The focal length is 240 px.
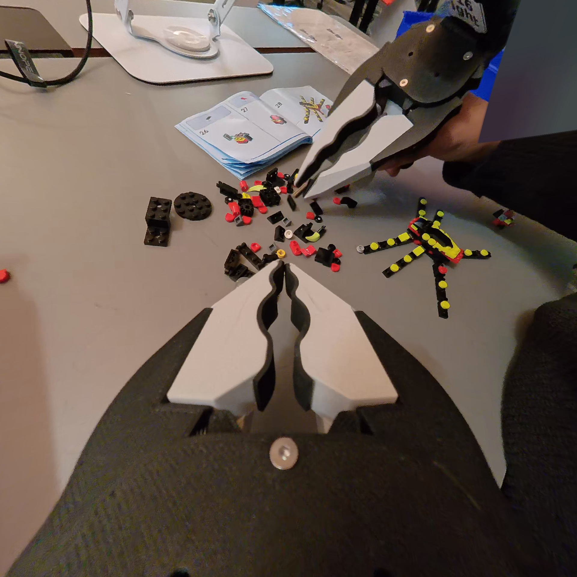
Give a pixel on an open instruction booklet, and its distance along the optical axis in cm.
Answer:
(256, 131), 27.9 cm

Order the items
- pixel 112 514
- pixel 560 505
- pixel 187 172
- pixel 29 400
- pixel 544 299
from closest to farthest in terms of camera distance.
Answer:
pixel 112 514
pixel 29 400
pixel 560 505
pixel 187 172
pixel 544 299

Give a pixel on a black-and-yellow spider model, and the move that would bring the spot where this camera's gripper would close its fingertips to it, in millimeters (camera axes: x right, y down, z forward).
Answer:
[434, 243], offset (154, -33, 104)

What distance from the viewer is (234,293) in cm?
10.5

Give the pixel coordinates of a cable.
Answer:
(79, 66)

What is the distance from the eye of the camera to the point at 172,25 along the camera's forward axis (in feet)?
1.21

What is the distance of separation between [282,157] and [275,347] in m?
0.23

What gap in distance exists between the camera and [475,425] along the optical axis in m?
0.19

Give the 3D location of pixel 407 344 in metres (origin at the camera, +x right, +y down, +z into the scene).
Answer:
(0.103, 0.049, 0.211)

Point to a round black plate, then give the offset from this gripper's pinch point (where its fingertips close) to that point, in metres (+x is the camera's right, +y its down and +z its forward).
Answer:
[192,206], offset (-0.086, -0.059, 0.065)

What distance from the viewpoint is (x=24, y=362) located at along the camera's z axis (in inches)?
5.43

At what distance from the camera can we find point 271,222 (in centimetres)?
23.4

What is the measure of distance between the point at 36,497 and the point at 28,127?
0.937 feet

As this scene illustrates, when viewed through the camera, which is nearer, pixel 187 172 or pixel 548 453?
pixel 548 453

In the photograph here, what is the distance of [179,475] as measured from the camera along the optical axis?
4.7 centimetres

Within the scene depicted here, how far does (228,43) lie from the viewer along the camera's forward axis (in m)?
0.39

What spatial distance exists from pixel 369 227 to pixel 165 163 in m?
0.22

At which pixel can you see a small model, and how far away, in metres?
(502, 217), 0.335 metres

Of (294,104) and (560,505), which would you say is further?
(294,104)

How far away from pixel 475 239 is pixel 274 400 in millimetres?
327

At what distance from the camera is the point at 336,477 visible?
0.05 m

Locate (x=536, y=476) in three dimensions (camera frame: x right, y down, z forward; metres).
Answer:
(0.170, 0.129, 0.166)
